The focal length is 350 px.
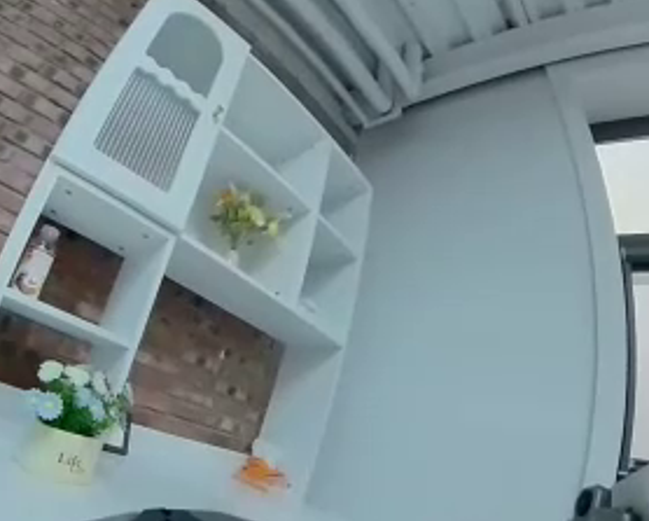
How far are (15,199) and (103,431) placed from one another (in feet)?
2.133

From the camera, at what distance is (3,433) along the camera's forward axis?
0.369 meters

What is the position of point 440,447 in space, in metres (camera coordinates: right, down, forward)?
(0.432, 0.599, 1.168)

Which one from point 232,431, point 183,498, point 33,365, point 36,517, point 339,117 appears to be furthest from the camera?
point 339,117

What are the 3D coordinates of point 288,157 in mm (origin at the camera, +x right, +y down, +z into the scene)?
(-118, -379, 1344)

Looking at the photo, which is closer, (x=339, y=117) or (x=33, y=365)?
(x=33, y=365)

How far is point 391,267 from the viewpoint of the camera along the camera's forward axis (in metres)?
1.666

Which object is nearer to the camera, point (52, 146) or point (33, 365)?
point (33, 365)

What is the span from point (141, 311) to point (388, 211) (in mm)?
1438

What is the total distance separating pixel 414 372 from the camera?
1356 millimetres

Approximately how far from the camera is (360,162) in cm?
213.0

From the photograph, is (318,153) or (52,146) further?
(318,153)

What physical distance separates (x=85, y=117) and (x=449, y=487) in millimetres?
1420

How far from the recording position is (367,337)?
4.994 feet

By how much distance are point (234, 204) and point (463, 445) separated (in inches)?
41.62

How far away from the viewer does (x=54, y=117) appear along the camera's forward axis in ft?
2.524

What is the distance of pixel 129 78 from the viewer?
0.649 meters

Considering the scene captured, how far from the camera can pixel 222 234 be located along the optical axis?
1.051 metres

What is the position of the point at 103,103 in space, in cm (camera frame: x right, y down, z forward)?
(-39.1, -33.0, 58.7)

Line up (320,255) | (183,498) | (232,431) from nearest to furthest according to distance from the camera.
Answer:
(183,498) → (232,431) → (320,255)

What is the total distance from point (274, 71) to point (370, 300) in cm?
113.7

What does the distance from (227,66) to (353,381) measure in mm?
1186

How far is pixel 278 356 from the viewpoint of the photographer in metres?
1.399
